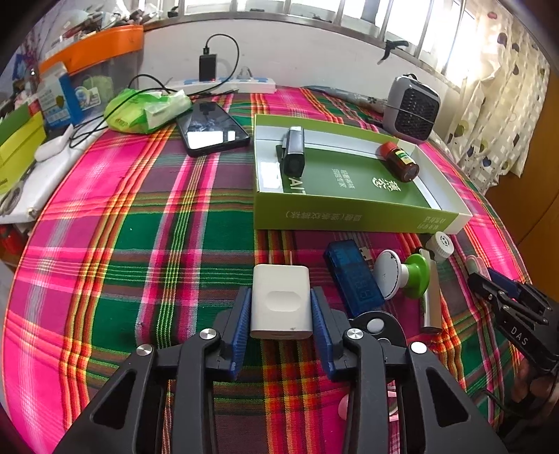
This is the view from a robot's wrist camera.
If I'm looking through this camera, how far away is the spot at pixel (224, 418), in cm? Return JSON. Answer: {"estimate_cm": 7.9}
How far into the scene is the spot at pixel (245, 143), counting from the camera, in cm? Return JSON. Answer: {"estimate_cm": 22.6}
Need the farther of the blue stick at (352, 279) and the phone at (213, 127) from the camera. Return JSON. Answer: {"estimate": "phone"}
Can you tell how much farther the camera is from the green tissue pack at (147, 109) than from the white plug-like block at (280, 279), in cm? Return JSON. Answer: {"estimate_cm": 9.0}
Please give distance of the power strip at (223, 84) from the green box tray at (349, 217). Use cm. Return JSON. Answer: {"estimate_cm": 40.4}
